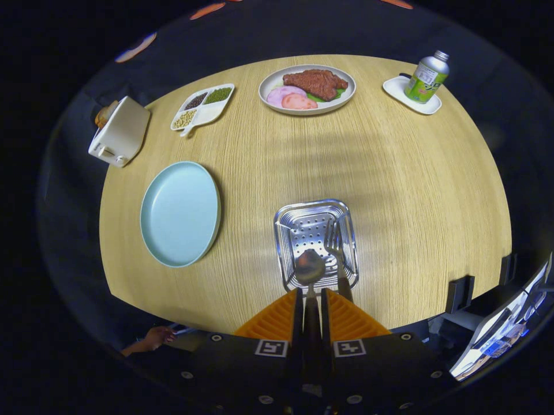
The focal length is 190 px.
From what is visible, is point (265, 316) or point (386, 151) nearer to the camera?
point (265, 316)

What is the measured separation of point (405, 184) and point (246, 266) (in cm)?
30.1

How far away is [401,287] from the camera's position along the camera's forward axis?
8.79 inches

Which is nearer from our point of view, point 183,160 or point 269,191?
point 269,191

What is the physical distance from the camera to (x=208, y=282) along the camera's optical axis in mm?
302

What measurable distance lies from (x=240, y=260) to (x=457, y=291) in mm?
389

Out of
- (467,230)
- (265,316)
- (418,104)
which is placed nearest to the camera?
(265,316)

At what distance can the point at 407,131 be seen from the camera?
26.9 centimetres

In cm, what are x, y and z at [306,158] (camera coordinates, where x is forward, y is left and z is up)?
(30.0, -4.7, 9.3)

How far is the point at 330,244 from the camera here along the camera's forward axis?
26.0cm

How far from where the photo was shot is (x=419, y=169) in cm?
25.1

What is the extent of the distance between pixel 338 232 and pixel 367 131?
21.5 cm

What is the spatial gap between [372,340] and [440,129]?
439 millimetres

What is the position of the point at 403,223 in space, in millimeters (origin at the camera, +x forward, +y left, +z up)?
(243, -193, -27)

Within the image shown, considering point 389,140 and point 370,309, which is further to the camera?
point 389,140

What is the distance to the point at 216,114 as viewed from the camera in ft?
1.186

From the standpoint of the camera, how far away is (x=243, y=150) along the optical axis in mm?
334

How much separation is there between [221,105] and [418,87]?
0.430 metres

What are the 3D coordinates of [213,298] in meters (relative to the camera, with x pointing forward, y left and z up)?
(0.294, 0.125, -0.185)

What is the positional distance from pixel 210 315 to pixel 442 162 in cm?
55.2

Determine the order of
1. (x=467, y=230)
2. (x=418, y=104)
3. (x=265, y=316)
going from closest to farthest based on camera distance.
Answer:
(x=265, y=316) → (x=467, y=230) → (x=418, y=104)

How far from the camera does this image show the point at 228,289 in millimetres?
289

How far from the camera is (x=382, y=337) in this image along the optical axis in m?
0.054
